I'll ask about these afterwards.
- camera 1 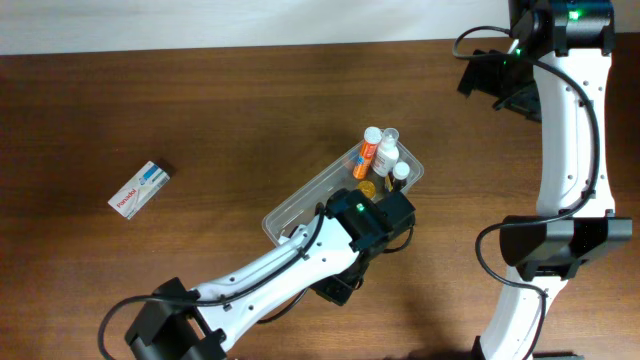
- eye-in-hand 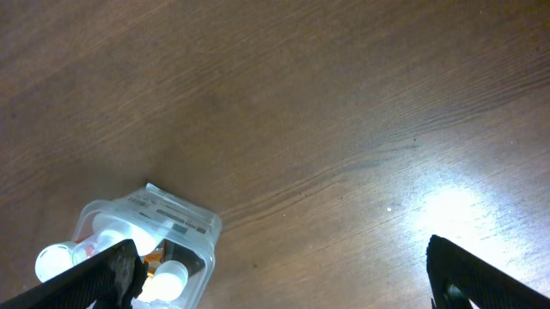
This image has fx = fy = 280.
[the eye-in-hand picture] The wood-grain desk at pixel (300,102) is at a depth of 32.7 centimetres.
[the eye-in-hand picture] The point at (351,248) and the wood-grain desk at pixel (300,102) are 20.0 centimetres apart.
